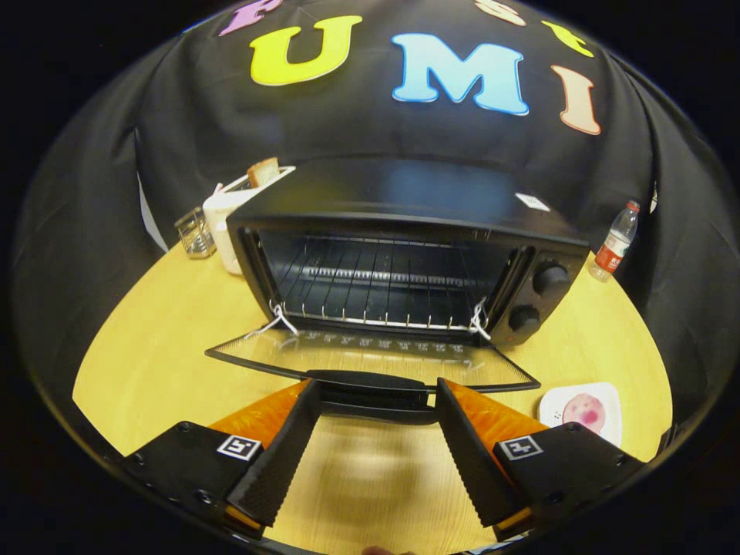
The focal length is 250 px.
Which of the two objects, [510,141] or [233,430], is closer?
[233,430]

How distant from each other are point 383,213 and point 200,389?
324mm

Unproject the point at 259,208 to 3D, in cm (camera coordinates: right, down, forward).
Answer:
(-9.8, -6.9, 19.5)

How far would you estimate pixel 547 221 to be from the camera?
180 mm

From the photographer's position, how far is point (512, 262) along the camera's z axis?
0.190 metres

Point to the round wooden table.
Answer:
(169, 339)

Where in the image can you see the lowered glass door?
[369, 358]

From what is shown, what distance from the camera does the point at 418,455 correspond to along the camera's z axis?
0.607ft

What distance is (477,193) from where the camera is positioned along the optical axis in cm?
22.2

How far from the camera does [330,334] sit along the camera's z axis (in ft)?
0.997

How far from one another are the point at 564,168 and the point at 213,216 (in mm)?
851

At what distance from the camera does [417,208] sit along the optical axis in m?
0.186

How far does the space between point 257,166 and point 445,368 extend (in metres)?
0.457

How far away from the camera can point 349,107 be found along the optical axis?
1.488 feet

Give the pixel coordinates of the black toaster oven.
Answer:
(408,262)

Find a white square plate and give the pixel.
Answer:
[610,398]

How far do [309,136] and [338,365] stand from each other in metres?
0.578

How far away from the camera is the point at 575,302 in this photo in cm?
34.1

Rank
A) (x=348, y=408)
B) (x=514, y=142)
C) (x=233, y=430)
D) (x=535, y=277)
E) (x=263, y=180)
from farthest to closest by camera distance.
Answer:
1. (x=514, y=142)
2. (x=263, y=180)
3. (x=535, y=277)
4. (x=348, y=408)
5. (x=233, y=430)

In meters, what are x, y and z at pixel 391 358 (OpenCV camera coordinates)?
(0.026, 0.112, 0.287)

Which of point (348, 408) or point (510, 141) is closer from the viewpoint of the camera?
point (348, 408)
